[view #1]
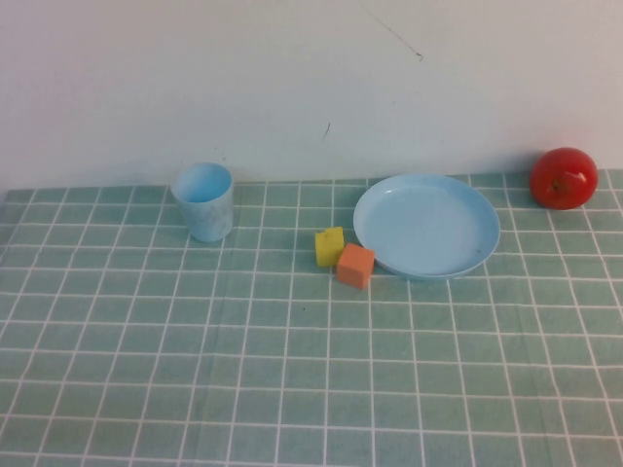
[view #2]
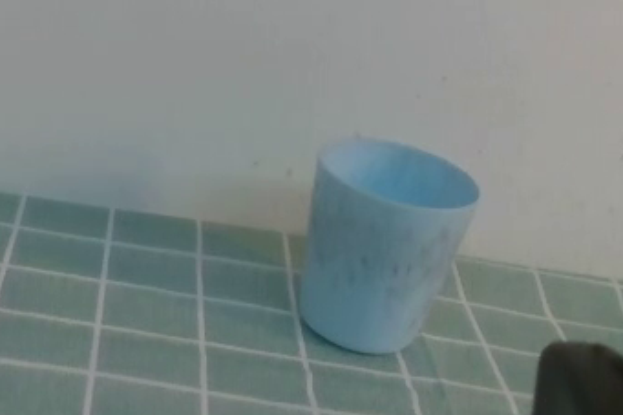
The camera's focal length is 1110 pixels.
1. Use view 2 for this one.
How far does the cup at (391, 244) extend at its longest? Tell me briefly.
Approximately 4.3 inches.
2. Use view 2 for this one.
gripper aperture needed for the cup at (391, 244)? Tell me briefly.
2.7 inches
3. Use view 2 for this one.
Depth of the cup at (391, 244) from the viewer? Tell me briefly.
Around 19.7 inches.
